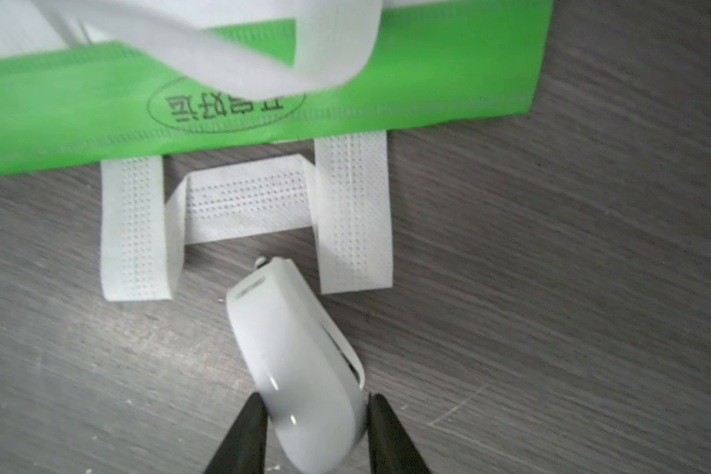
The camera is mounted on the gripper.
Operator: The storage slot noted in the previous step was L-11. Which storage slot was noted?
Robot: L-11
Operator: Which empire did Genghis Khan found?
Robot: The Mongol Empire
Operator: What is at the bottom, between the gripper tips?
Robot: It is a small white object that looks like a mini stapler.
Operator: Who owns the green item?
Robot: Can't tell from the photo.
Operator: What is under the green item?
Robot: A dark grey wood-grain surface is under the green item.
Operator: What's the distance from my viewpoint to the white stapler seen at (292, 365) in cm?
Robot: 9 cm
